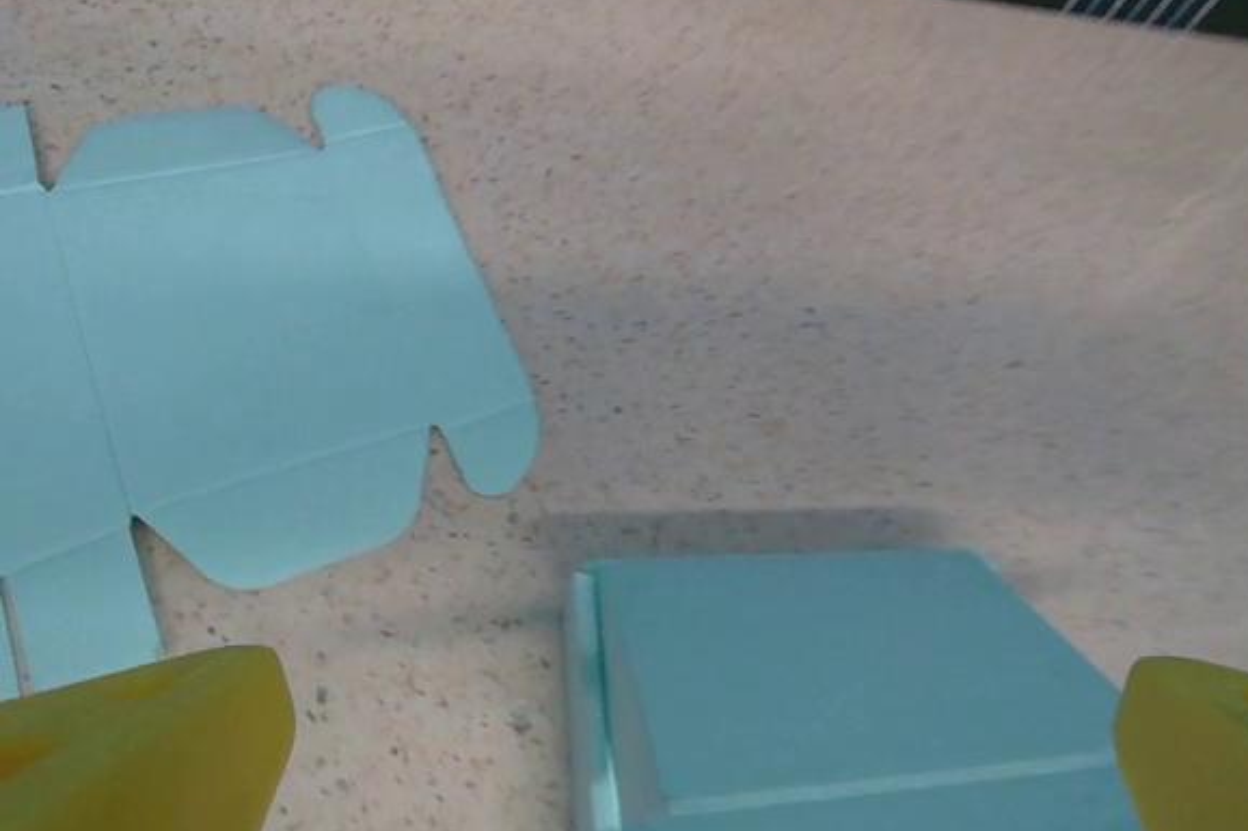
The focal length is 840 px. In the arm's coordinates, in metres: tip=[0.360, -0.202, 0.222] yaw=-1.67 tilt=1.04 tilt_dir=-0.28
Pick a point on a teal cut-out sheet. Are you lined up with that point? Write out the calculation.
Teal cut-out sheet: at (247, 322)
Going straight down, the gripper lands at: (512, 821)
Error right in the image: about -0.122 m
Error up in the image: about 0.166 m
Image right, in the arm's axes = (cos(yaw), sin(yaw)) = (cos(-1.67), sin(-1.67)) = (-0.099, -0.995)
Image up, in the arm's axes = (-sin(yaw), cos(yaw)) = (0.995, -0.099)
Move = error right * image right + error up * image up = -0.122 * (-0.099, -0.995) + 0.166 * (0.995, -0.099) = (0.177, 0.105) m
New position = tip + move = (0.360, -0.202) + (0.177, 0.105) = (0.537, -0.097) m
Distance to move = sqrt(0.177^2 + 0.105^2) = 0.206 m
Lined up (within 0.02 m)? 0.206 >= 0.02, so no
